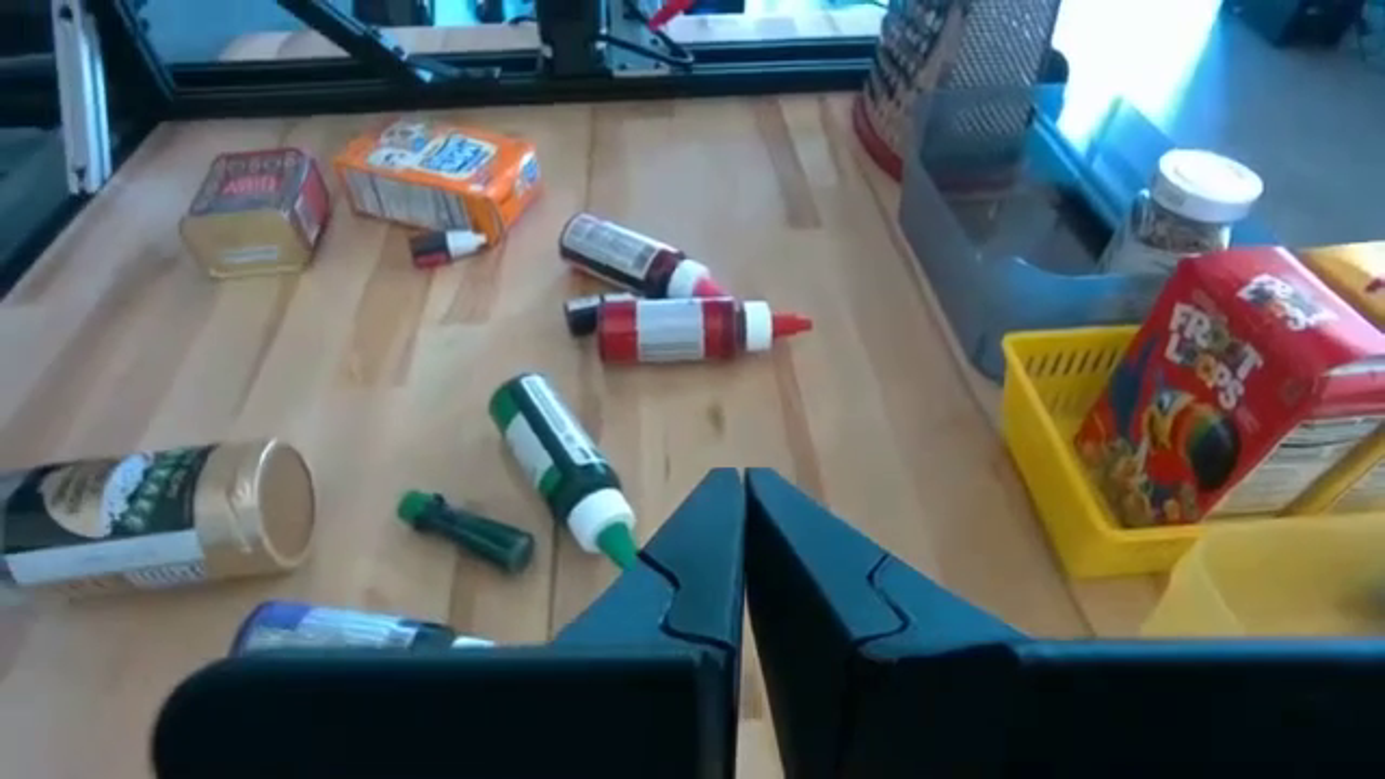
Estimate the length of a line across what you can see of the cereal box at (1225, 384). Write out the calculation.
True span: about 7.6 cm
Edge pixels: (1167, 283), (1267, 455)
Apparent span = sqrt((1267 - 1167)^2 + (455 - 283)^2) = 199 px
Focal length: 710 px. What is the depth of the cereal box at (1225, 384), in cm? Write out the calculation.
Depth = focal length * true span / apparent span = 710 * 7.6 / 199 = 27.1 cm
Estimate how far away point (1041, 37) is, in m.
0.457
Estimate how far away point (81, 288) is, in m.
0.453
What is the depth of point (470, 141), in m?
0.492
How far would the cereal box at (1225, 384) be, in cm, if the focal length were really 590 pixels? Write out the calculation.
Depth = focal length * true span / apparent span = 590 * 7.6 / 199 = 22.5 cm
